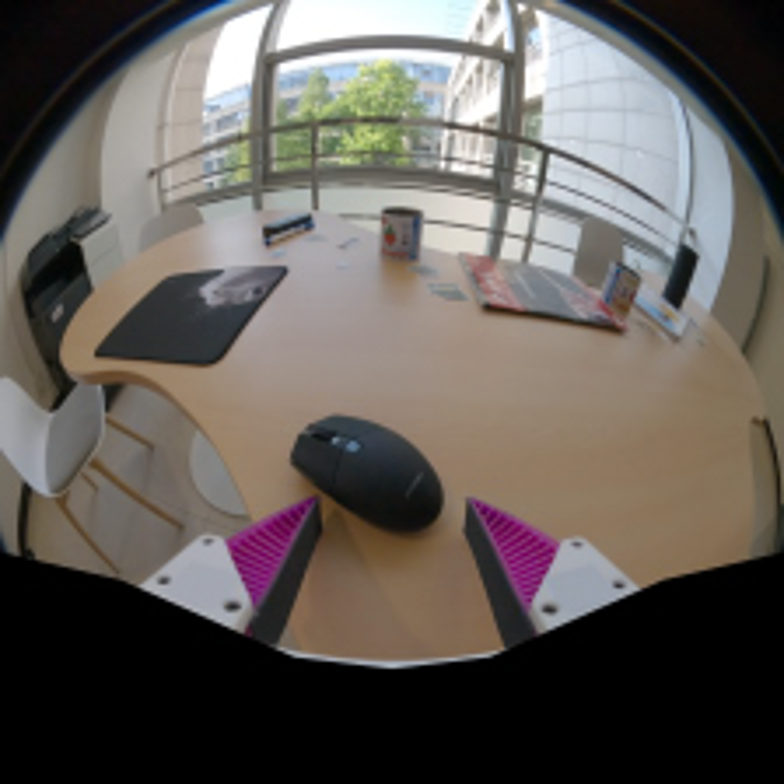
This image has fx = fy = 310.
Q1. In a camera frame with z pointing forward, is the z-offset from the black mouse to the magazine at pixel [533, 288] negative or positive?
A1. positive

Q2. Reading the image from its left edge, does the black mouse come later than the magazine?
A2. no

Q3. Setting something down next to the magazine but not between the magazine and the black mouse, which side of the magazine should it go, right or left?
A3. right

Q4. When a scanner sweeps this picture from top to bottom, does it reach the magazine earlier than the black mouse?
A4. yes

